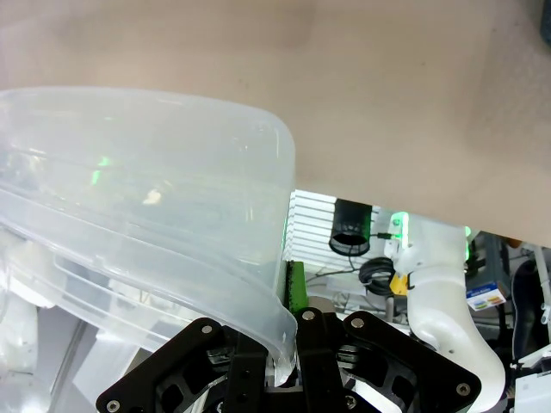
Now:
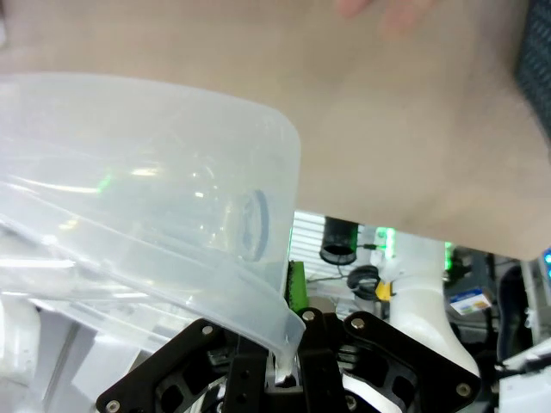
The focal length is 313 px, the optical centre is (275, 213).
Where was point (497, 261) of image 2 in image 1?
[510, 255]
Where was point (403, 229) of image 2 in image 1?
[420, 211]
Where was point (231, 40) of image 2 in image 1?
out of view
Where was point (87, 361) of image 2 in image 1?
[88, 359]
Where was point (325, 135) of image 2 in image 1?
[332, 99]
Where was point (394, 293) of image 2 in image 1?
[412, 286]
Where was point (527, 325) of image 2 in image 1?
[543, 321]
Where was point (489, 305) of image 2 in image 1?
[504, 300]
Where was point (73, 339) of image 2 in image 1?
[81, 336]
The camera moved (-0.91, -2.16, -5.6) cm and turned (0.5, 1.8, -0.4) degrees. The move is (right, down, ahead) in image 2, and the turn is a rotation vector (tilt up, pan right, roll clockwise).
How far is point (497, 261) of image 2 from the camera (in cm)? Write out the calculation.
Same point in image 1: (510, 255)
Lens distortion: too large to triangulate
Depth ≈ 183.0 cm
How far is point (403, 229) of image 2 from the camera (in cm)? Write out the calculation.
Same point in image 1: (420, 211)
Lens distortion: too large to triangulate
Depth ≈ 46.7 cm
